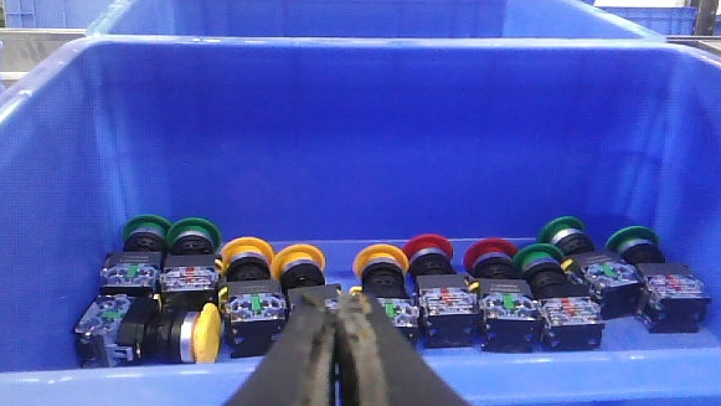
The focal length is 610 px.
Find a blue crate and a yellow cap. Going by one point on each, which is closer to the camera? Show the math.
Blue crate: at (190, 4), depth ~ 69.6 cm
Yellow cap: at (380, 250), depth ~ 42.0 cm
Compare the depths: 42.0 < 69.6
Closer: yellow cap
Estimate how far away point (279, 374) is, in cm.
8.3
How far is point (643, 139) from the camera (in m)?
0.461
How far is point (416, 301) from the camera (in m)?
0.393
